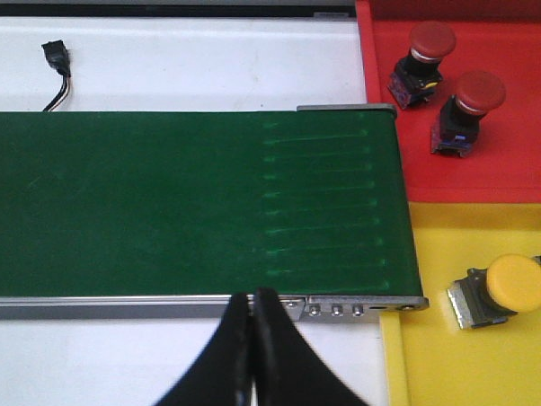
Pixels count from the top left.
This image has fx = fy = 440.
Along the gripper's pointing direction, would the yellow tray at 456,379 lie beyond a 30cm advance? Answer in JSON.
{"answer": false}

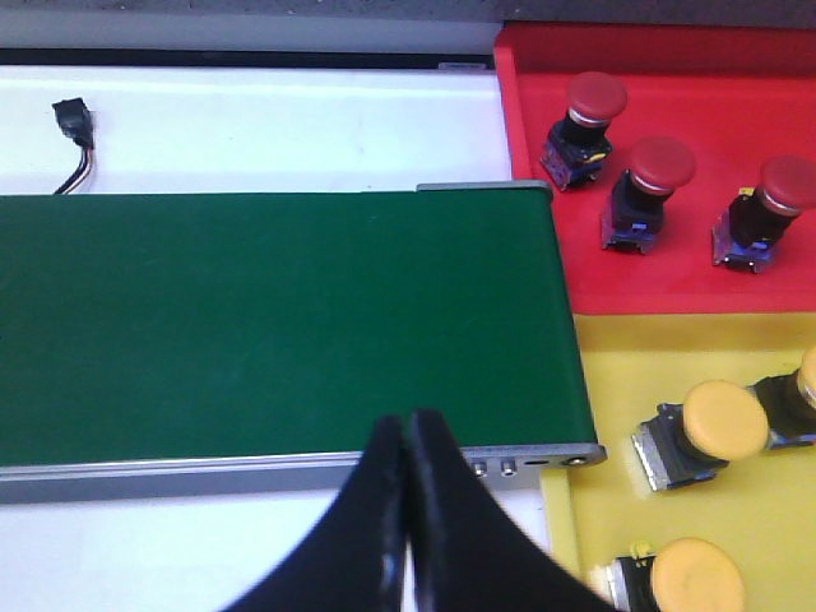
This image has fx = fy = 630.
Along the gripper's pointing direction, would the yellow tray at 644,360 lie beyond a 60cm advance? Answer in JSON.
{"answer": false}

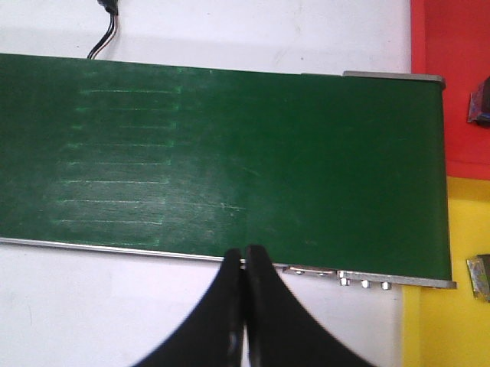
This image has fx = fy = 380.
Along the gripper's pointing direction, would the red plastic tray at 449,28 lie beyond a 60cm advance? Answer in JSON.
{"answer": false}

